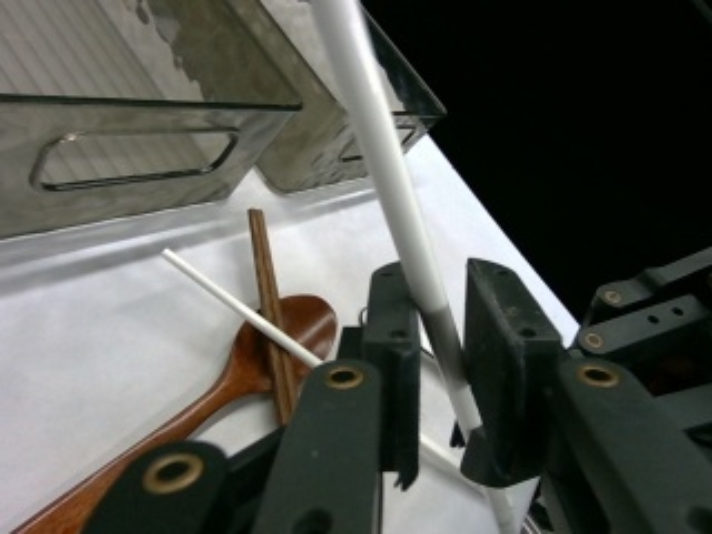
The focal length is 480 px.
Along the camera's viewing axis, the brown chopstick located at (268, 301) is 242 millimetres out.
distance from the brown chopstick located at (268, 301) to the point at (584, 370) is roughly 190 millimetres
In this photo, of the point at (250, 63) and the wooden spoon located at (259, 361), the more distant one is the point at (250, 63).
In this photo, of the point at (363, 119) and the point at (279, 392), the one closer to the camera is the point at (363, 119).
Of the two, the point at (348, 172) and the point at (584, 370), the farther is the point at (348, 172).
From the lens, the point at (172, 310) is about 227 millimetres away.
